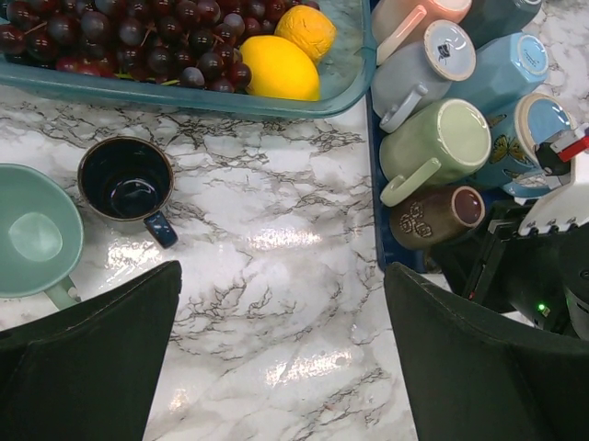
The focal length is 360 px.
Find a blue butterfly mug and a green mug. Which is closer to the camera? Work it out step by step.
Blue butterfly mug: pixel (525, 123), depth ~ 36.0 cm
Green mug: pixel (41, 229), depth ~ 29.9 cm
Comparison: 29.9 < 36.0
Answer: green mug
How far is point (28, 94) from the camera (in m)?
0.314
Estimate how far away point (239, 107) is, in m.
0.288
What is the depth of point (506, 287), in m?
0.280
